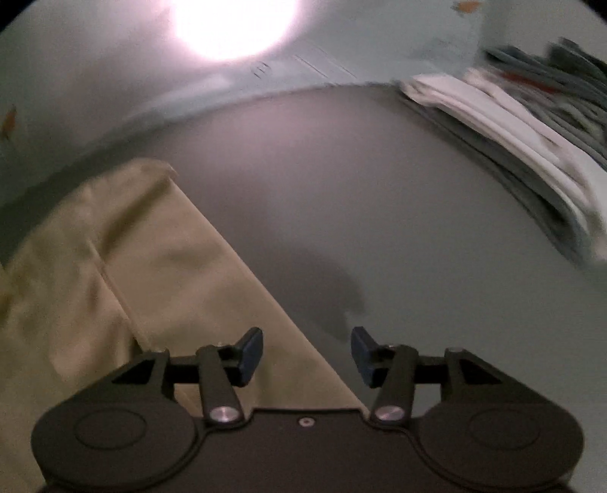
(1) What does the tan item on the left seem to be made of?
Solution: Fabric
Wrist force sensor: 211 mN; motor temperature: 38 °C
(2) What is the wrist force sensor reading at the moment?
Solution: The wrist force sensor reads 211 mN.
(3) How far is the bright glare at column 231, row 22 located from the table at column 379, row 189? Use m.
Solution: 0.314
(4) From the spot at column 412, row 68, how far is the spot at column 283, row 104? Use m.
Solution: 0.262
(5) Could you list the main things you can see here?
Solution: Tan cloth, folded stack, grey surface, gripper, bright light
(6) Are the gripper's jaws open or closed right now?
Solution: Open
